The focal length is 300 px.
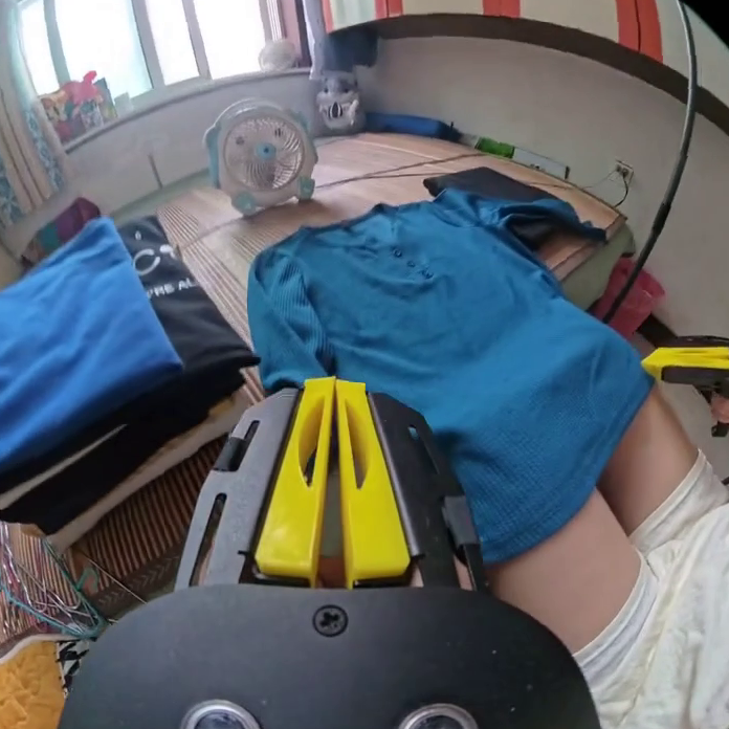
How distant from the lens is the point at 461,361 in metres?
0.448

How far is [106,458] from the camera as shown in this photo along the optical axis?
7.25 inches

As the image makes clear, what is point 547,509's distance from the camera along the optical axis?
0.806 feet

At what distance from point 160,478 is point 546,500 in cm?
48.3

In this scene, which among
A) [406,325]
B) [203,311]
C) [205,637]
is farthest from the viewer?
[406,325]

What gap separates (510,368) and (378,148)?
1.501 metres

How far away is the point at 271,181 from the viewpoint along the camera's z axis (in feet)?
2.615

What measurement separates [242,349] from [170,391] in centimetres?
7.9

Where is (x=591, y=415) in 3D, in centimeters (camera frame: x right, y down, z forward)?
(28.1, 5.4, 30.1)

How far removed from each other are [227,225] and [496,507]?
945 millimetres

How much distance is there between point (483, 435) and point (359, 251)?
477mm

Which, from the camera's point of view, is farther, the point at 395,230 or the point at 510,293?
the point at 395,230

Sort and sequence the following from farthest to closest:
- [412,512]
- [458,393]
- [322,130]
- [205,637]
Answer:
[322,130] → [458,393] → [412,512] → [205,637]

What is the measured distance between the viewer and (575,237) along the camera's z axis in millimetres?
735

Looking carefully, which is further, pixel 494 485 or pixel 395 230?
pixel 395 230

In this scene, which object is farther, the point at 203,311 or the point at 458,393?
the point at 458,393

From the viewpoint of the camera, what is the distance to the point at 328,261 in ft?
1.975

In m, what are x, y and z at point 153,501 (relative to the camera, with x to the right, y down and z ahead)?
(-0.288, 0.182, 0.309)

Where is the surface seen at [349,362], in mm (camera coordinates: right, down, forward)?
(-22, -3, 428)

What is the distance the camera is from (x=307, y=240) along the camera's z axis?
65.0 centimetres

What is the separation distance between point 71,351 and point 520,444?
0.452 meters

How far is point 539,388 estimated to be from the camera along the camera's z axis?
32.5 centimetres

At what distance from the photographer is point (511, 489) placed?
0.873 feet
